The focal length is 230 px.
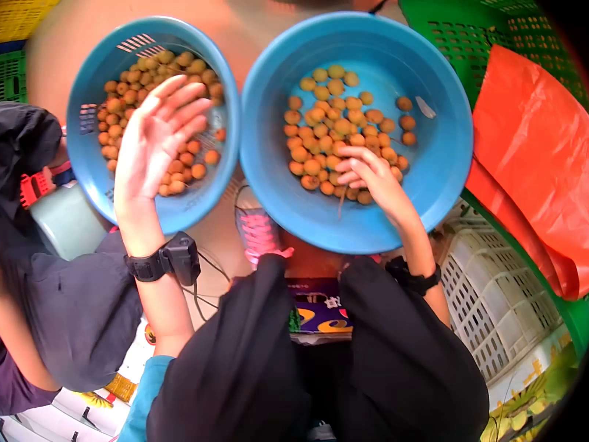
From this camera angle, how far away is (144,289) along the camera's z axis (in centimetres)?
23.8

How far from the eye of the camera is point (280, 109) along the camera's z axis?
33.7cm

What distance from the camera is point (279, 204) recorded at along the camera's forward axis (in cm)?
33.0

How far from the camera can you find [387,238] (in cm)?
36.1

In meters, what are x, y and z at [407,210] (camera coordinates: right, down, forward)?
(0.145, -0.013, 0.265)

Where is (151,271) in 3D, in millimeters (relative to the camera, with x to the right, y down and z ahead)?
(-166, 61, 224)

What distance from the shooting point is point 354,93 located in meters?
0.34

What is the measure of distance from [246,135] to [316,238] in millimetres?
177

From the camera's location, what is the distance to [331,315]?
44.1 centimetres

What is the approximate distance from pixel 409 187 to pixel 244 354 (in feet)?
1.24

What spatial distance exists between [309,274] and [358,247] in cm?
20.9

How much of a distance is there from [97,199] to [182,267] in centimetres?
28.8

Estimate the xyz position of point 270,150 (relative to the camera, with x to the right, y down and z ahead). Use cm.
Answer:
(-3.6, -10.9, 33.5)

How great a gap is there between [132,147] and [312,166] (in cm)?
27.8

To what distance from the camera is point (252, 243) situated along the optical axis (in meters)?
0.42

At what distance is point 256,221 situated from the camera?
41.6cm

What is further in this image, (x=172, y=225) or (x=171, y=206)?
(x=171, y=206)

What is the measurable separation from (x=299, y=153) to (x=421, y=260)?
9.86 inches

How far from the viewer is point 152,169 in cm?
20.6
